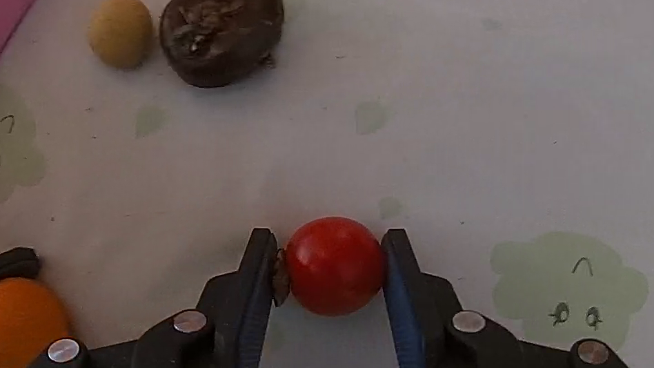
Teleop here, how wide is the tomato at [334, 265] so I can set the jaws?
2.6 centimeters
distance from camera to the tomato at [334, 265]?
[1] 18.2 centimeters [2] 10.4 centimeters
[2]
How distant is the tomato at [334, 265] from the brown fruit at [121, 39]?
[1] 10.5 centimeters [2] 5.2 centimeters
[1]
